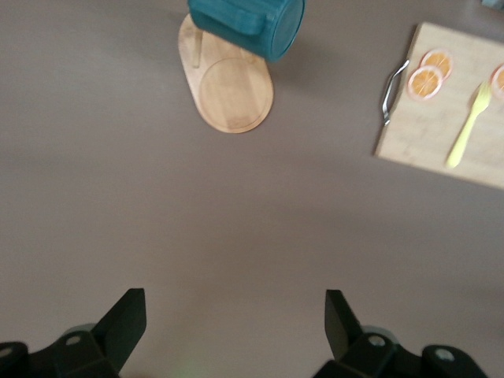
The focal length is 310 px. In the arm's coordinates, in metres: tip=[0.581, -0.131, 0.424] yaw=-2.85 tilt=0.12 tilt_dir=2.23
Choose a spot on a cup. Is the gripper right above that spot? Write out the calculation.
Cup: at (248, 24)
Where the gripper would land: (239, 181)
Gap right in the picture ≈ 0.014 m
Gap up in the picture ≈ 0.201 m
Picture right, in the arm's axes = (cos(yaw), sin(yaw)) = (cos(-2.85), sin(-2.85)) = (-0.958, -0.287)
Picture up, in the arm's axes = (-sin(yaw), cos(yaw)) = (0.287, -0.958)
Move = gap right × picture right + gap up × picture up = 0.014 × (-0.958, -0.287) + 0.201 × (0.287, -0.958) = (0.044, -0.197) m
Goal = tip + move = (0.581, -0.131) + (0.044, -0.197) = (0.625, -0.328) m
Distance to move = √(0.044² + (-0.197)²) = 0.202 m
Lined up (within 0.02 m)? 0.202 ≥ 0.02, so no
